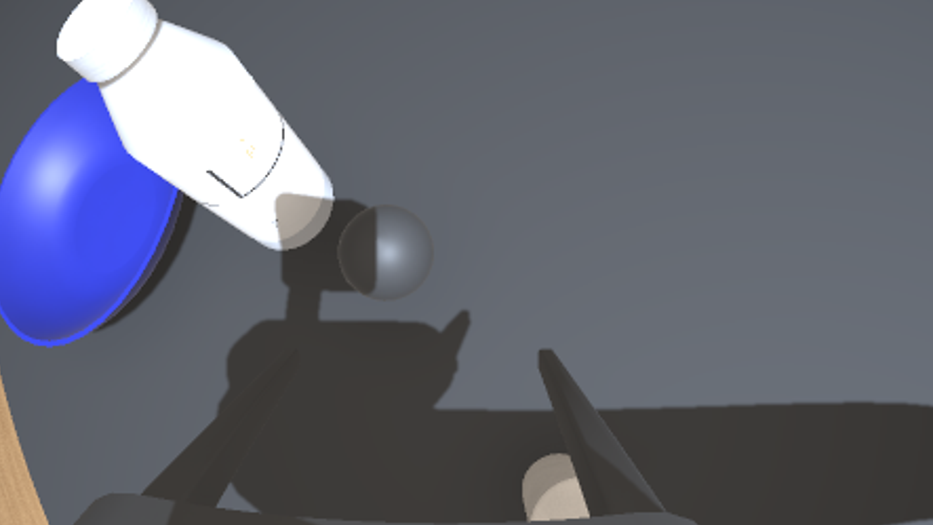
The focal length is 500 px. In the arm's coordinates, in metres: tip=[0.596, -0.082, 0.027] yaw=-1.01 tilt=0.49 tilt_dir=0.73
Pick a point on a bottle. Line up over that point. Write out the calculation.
Bottle: pixel (196, 117)
Where the gripper would land: (450, 372)
Gap right in the picture ~ -0.070 m
Gap up in the picture ~ 0.073 m
Picture right, in the arm's axes = (cos(yaw), sin(yaw)) = (cos(-1.01), sin(-1.01)) = (0.532, -0.847)
Picture up, in the arm's axes = (-sin(yaw), cos(yaw)) = (0.847, 0.532)
Move = gap right * picture right + gap up * picture up = -0.070 * (0.532, -0.847) + 0.073 * (0.847, 0.532) = (0.025, 0.098) m
Goal = tip + move = (0.596, -0.082) + (0.025, 0.098) = (0.621, 0.016) m
Length of the move = sqrt(0.025**2 + 0.098**2) = 0.101 m
Lined up to begin with (within 0.02 m)? 0.101 >= 0.02, so no
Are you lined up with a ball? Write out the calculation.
Ball: pixel (386, 251)
Where the gripper would land: (450, 372)
Gap right in the picture ~ -0.022 m
Gap up in the picture ~ 0.047 m
Picture right, in the arm's axes = (cos(yaw), sin(yaw)) = (cos(-1.01), sin(-1.01)) = (0.532, -0.847)
Picture up, in the arm's axes = (-sin(yaw), cos(yaw)) = (0.847, 0.532)
Move = gap right * picture right + gap up * picture up = -0.022 * (0.532, -0.847) + 0.047 * (0.847, 0.532) = (0.028, 0.044) m
Goal = tip + move = (0.596, -0.082) + (0.028, 0.044) = (0.624, -0.038) m
Length of the move = sqrt(0.028**2 + 0.044**2) = 0.052 m
Lined up (within 0.02 m)? 0.052 >= 0.02, so no
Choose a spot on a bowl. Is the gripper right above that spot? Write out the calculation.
Bowl: pixel (74, 222)
Where the gripper would land: (450, 372)
Gap right in the picture ~ -0.251 m
Gap up in the picture ~ 0.091 m
Picture right, in the arm's axes = (cos(yaw), sin(yaw)) = (cos(-1.01), sin(-1.01)) = (0.532, -0.847)
Picture up, in the arm's axes = (-sin(yaw), cos(yaw)) = (0.847, 0.532)
Move = gap right * picture right + gap up * picture up = -0.251 * (0.532, -0.847) + 0.091 * (0.847, 0.532) = (-0.056, 0.261) m
Goal = tip + move = (0.596, -0.082) + (-0.056, 0.261) = (0.540, 0.179) m
Length of the move = sqrt((-0.056)**2 + 0.261**2) = 0.267 m
Lined up (within 0.02 m)? 0.267 >= 0.02, so no
